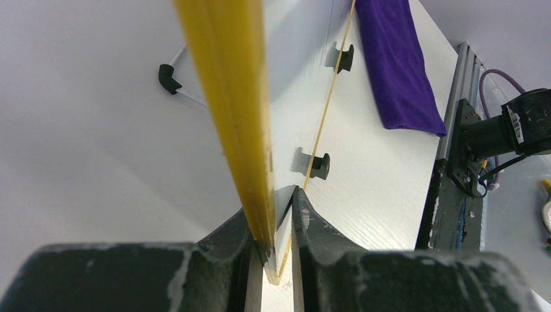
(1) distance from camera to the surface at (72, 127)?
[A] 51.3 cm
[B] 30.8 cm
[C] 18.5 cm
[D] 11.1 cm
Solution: [C] 18.5 cm
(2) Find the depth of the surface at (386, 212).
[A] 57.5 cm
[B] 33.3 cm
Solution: [B] 33.3 cm
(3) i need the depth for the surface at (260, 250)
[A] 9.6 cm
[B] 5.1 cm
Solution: [A] 9.6 cm
